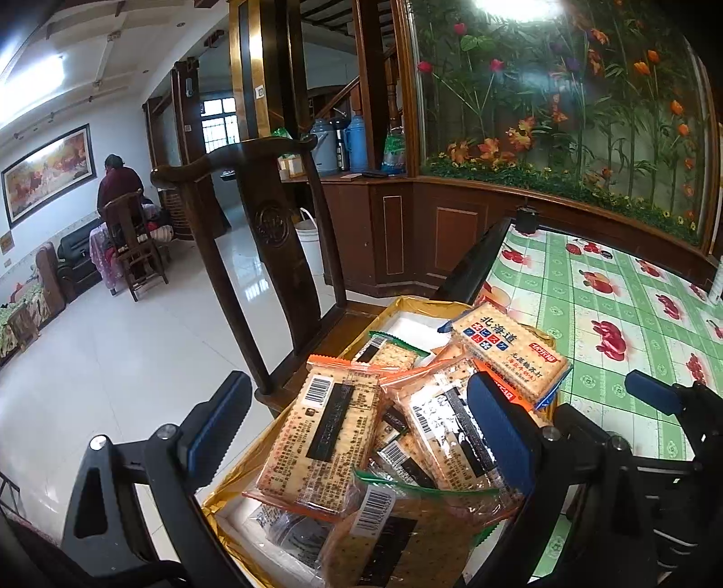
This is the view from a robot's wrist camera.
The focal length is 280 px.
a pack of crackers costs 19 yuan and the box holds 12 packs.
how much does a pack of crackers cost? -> 19 yuan
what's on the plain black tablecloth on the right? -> it's not plain black, it's green and white with fruit prints
Report the depth value at the gold tray at pixel (389,312). (in inches) Leave out the unit. -> 11.5
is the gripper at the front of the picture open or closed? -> the gripper is open.
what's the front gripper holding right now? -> nothing
